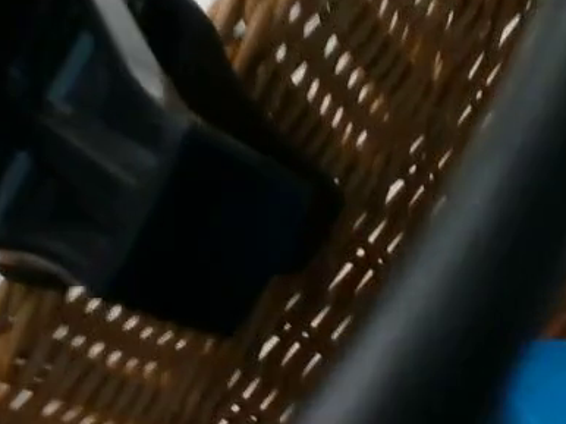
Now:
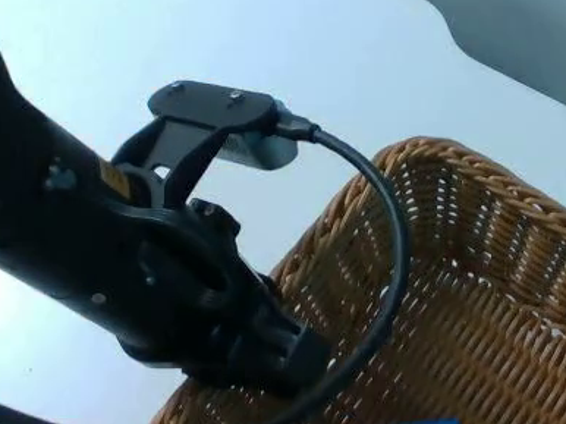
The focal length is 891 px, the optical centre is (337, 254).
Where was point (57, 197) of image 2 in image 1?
moved
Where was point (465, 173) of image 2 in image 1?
out of view
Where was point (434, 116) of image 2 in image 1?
out of view
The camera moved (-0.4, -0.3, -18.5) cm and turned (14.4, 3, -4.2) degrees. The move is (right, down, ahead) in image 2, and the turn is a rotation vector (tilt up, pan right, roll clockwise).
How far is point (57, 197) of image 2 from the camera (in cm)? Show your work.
In image 1: it moved, so can't triangulate
Estimated depth ≈ 27.5 cm
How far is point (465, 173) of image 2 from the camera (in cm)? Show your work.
In image 1: out of view, so can't triangulate
Estimated depth ≈ 45.8 cm
